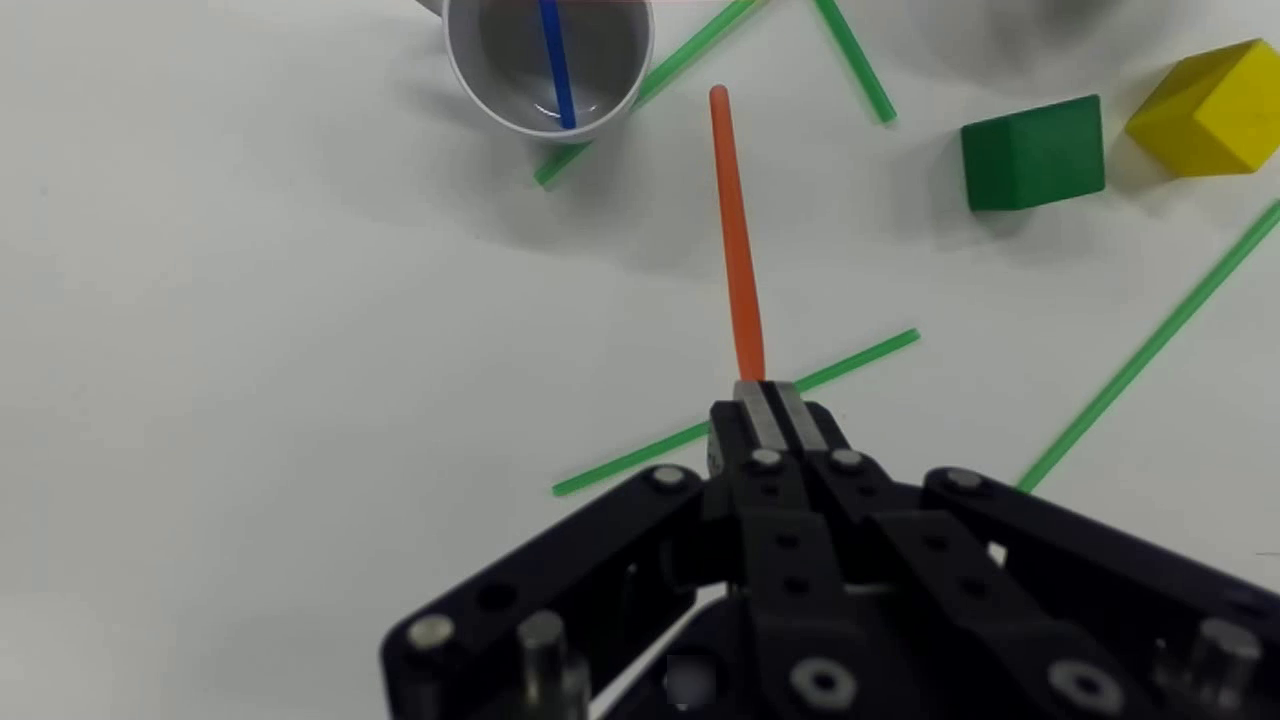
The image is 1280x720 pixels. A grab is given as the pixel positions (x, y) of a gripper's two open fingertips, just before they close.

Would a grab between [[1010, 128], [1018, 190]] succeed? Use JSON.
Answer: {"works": false, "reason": "too_narrow"}

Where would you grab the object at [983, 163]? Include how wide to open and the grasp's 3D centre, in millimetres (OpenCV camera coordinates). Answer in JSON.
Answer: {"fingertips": [[1016, 90], [1033, 220]], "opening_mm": 73, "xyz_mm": [223, -114, 387]}

